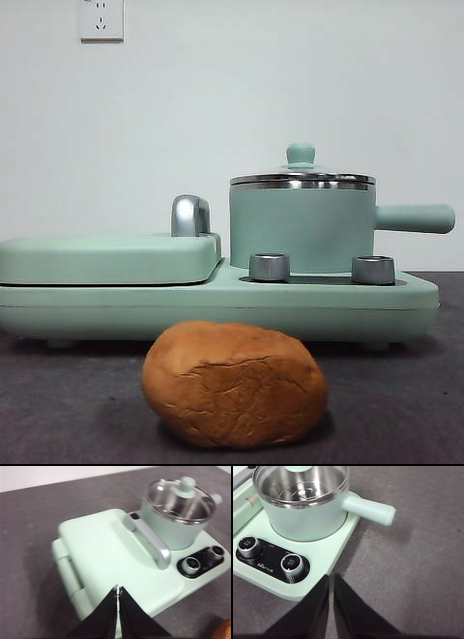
What left-right shift would put the TCP in line with the mint-green steamer pot @ (304, 516) in millimetres? Answer in JSON. Use signs: + is left. -> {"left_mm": 39}
